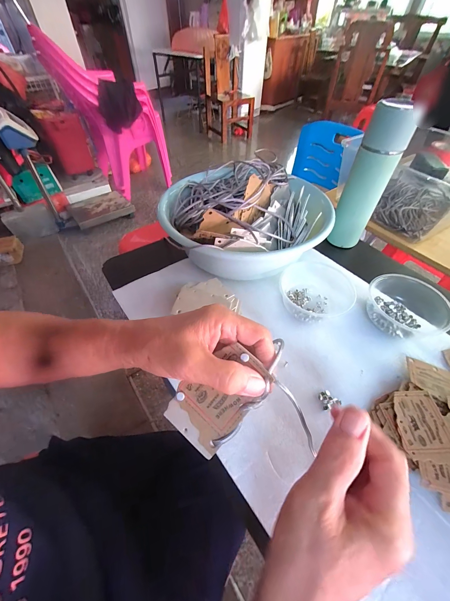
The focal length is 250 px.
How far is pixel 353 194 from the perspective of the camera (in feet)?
1.513

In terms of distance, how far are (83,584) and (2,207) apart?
83.71 inches

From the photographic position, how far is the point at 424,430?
0.272 metres

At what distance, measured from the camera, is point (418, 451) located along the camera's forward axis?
26.1 cm

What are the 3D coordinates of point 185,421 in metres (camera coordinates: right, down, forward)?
(-0.032, 0.098, 0.201)

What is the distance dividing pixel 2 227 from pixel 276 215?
7.069 ft

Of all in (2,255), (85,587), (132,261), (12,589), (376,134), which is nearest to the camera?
(12,589)

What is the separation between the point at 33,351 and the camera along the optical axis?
0.245 metres

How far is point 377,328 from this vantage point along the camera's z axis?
375 mm

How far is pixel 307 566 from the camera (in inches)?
5.35

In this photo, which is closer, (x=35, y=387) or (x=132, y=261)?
(x=132, y=261)

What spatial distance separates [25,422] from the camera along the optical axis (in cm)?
101.1

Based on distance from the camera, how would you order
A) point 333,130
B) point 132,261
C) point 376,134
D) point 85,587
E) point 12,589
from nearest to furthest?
1. point 12,589
2. point 85,587
3. point 376,134
4. point 132,261
5. point 333,130

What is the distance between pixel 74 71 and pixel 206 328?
2091 mm

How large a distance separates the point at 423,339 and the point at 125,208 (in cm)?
197.3

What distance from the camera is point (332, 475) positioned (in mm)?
149

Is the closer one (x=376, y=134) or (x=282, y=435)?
(x=282, y=435)

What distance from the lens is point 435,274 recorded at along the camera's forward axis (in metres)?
0.565

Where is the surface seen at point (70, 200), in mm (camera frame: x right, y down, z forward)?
(-1194, -774, 1902)

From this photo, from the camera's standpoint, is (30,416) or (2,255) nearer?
(30,416)

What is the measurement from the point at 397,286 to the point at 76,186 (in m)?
2.274

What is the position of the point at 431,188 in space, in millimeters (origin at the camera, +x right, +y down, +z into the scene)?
(605, -328, 722)

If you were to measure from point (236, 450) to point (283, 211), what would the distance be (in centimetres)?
38.0
